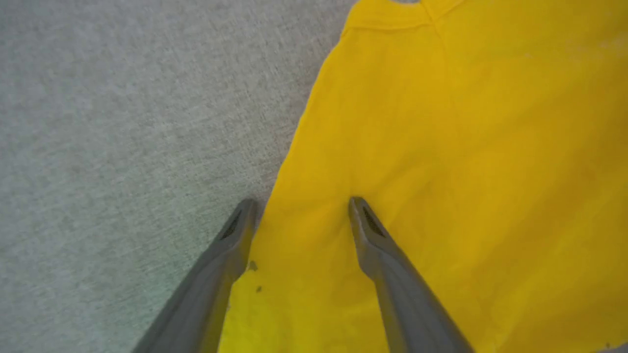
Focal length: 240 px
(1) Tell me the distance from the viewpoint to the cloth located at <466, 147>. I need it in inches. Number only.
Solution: 4.2
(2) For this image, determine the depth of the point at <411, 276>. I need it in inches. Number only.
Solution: 2.5
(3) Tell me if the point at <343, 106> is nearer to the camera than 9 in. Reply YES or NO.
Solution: YES
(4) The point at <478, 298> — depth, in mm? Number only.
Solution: 106
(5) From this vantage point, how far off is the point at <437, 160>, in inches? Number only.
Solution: 4.2
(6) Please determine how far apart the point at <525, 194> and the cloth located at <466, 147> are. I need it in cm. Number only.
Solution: 3.9
